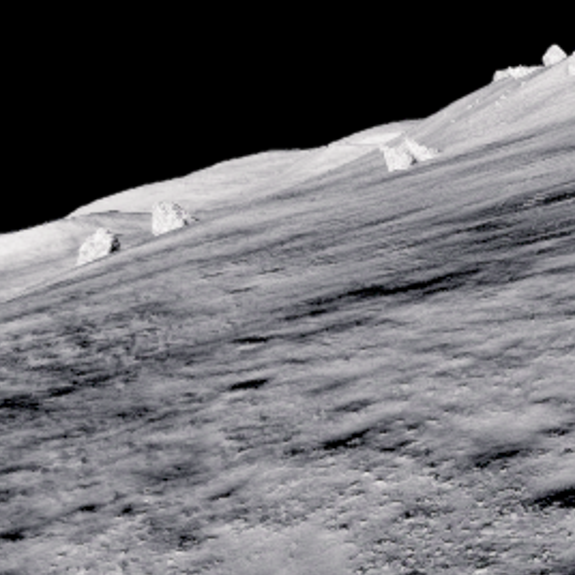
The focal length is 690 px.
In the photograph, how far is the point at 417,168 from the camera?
212 feet

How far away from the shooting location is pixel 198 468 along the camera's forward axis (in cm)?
907

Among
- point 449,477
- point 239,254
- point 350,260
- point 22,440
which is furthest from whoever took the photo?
point 239,254

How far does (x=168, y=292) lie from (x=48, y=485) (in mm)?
20029

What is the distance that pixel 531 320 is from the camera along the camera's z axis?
10.1 metres

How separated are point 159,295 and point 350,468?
23.8 metres

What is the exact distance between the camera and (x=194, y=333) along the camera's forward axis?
61.5 ft

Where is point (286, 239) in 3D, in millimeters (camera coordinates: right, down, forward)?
(169, -2811, 39264)

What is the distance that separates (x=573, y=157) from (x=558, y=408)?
99.8 feet

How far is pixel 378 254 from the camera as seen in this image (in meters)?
22.4

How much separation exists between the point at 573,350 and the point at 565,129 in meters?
52.0

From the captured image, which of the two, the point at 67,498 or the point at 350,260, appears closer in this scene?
the point at 67,498

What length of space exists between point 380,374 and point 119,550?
4093 mm

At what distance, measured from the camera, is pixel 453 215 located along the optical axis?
86.4 ft

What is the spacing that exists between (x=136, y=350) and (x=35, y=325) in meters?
15.6

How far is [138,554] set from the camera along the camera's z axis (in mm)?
7390

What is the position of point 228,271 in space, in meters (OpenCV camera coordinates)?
(-2.35, -0.83, 31.70)

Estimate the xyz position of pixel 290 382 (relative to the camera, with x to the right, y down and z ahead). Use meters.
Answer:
(0.14, 1.47, 11.31)

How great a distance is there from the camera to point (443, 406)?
8124mm

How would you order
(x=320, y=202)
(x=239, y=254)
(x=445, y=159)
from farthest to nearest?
(x=445, y=159), (x=320, y=202), (x=239, y=254)

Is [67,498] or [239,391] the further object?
[239,391]

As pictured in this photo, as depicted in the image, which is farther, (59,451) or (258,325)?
(258,325)

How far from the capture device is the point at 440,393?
854 cm
